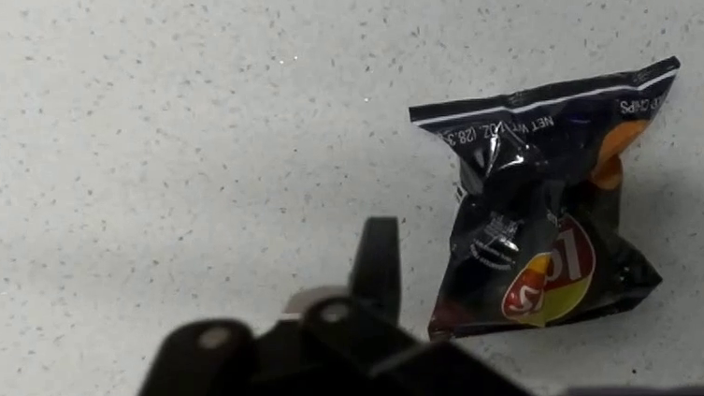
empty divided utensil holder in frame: no
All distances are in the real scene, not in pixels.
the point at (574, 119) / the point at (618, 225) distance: 100 millimetres
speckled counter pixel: (131, 22)
